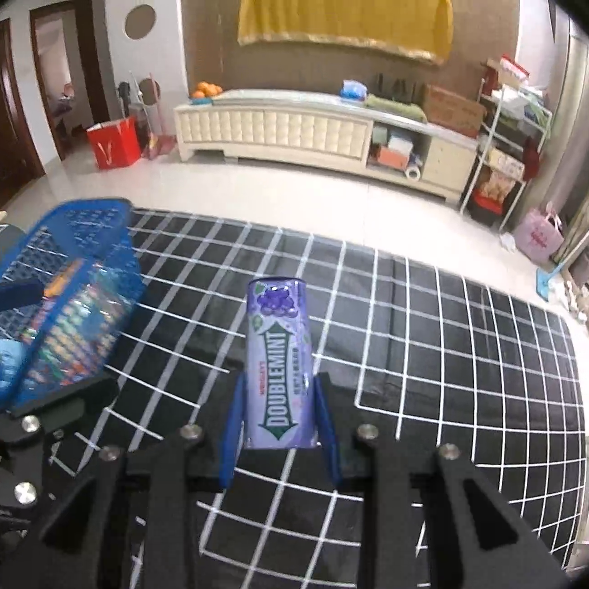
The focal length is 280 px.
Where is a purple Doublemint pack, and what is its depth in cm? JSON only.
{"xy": [281, 418], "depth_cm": 10.7}
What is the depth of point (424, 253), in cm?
104.5
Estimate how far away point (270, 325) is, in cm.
12.5
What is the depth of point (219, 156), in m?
1.544
